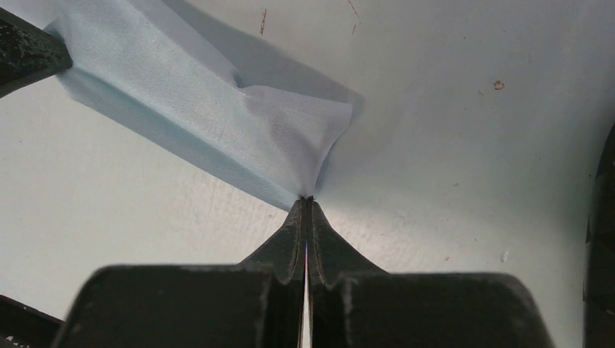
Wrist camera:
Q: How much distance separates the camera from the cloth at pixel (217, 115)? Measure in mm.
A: 147 mm from the camera.
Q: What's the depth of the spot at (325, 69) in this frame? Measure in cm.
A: 14.0 cm from the camera.
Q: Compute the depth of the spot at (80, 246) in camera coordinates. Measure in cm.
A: About 19.9 cm.
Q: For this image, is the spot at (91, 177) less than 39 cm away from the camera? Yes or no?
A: Yes
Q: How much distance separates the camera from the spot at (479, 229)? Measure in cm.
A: 15.3 cm from the camera.
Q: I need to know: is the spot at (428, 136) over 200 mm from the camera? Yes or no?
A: No
